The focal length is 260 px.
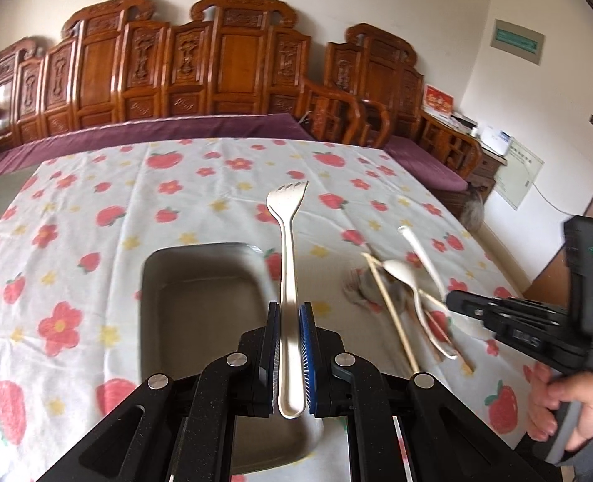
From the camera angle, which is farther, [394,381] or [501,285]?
[501,285]

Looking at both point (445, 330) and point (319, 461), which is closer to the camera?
point (319, 461)

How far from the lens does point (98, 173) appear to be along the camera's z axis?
0.397 meters

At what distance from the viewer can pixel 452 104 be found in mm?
1401

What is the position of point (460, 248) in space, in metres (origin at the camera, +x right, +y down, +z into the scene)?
(0.342, 0.013, 0.454)

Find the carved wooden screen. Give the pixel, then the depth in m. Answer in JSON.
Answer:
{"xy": [213, 67], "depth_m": 0.953}

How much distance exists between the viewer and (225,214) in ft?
1.231

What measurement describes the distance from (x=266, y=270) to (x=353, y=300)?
124mm

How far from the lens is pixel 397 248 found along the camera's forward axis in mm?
403

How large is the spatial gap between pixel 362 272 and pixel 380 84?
55.10 inches

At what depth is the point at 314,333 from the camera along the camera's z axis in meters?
0.094

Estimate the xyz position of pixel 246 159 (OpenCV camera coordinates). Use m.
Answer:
(-0.106, -0.175, 0.521)

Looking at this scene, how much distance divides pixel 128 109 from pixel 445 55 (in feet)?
6.607

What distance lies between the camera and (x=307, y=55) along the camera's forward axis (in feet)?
3.468

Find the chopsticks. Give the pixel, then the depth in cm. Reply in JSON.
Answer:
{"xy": [392, 312], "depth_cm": 28.9}

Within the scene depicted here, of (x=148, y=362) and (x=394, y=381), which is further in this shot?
(x=148, y=362)

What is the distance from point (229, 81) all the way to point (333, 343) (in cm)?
126.6

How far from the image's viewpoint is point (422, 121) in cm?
138.7

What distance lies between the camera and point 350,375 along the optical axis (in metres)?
0.072
